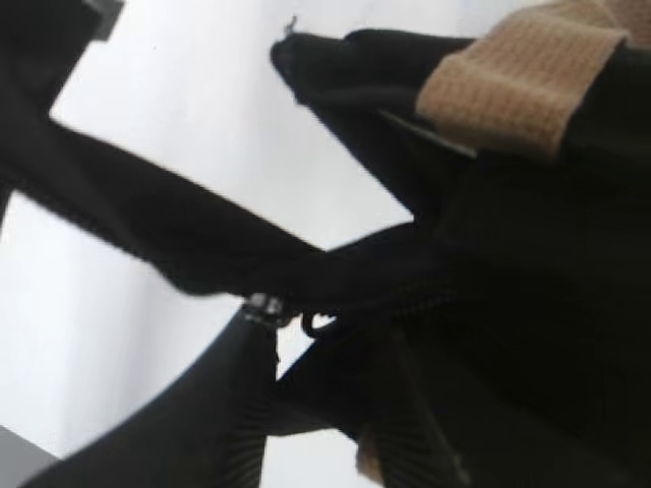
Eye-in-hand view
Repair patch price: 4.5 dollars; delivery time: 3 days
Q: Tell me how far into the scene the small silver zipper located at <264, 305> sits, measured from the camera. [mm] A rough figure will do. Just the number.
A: 103
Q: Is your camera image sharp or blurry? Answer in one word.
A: Blurry
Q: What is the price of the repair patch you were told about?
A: The repair patch costs 4.5 dollars.
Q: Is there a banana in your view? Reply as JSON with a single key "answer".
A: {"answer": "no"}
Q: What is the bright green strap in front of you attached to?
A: The strap is tan, not green; it's on black fabric.
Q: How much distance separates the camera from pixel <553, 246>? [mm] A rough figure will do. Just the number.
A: 90
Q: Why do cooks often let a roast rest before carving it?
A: Resting helps the meat hold on to its juices when it is cut.
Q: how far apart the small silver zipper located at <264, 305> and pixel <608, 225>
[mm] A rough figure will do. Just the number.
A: 66
